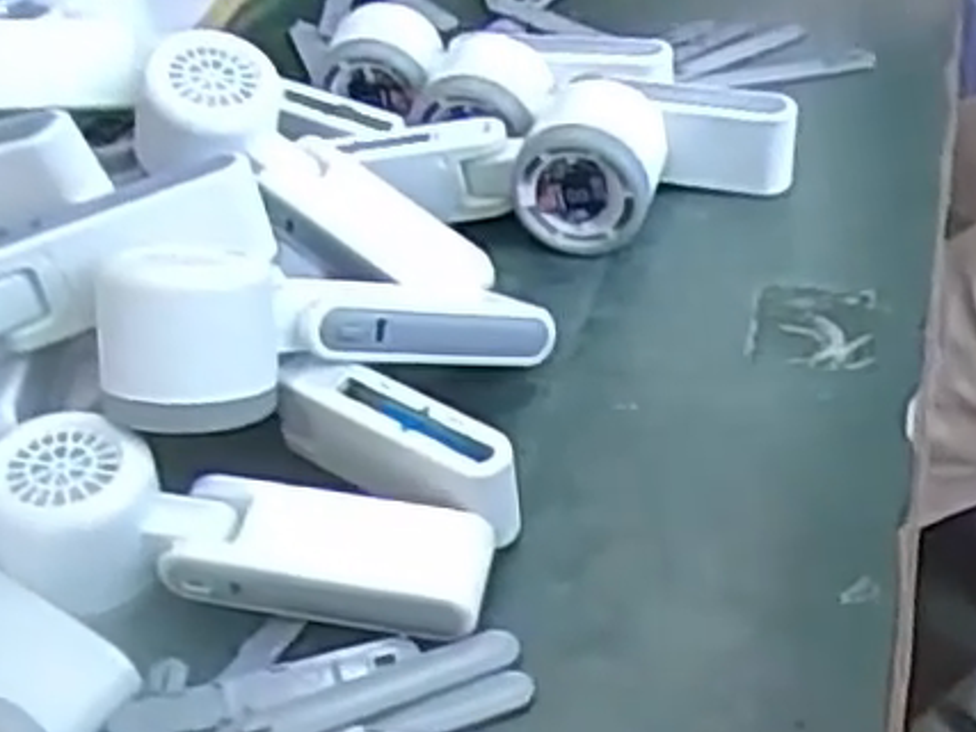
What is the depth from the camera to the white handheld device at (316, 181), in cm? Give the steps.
Opposite edges: (143, 75), (495, 273)
Physical size across the view ≈ 16.9 cm
Size in the image = √((495 − 143)² + (273 − 75)²) = 404 px
Focal length ≈ 1420 px
Distance = focal length × physical size ÷ size in the image = 1420 × 16.9 ÷ 404 = 59.4 cm
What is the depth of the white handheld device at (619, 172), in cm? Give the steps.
Opposite edges: (515, 161), (792, 185)
Physical size across the view ≈ 12.0 cm
Size in the image = √((792 − 515)² + (185 − 161)²) = 278 px
Distance = focal length × physical size ÷ size in the image = 1420 × 12.0 ÷ 278 = 61.3 cm
